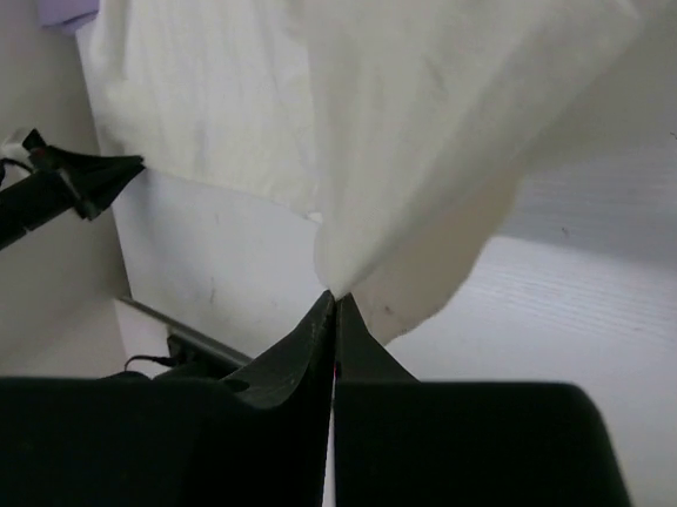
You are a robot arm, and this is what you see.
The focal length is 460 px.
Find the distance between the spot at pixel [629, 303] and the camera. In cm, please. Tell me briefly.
Depth: 24.3cm.

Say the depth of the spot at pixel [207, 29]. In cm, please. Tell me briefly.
I'd estimate 42.7cm.

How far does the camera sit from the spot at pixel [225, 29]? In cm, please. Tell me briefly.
That's 40.9cm.

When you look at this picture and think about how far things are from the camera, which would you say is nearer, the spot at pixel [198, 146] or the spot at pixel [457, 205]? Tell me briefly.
It's the spot at pixel [457, 205].

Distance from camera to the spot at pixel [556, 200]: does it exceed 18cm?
yes

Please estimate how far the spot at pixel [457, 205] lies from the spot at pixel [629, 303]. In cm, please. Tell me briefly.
Looks like 11.3cm.

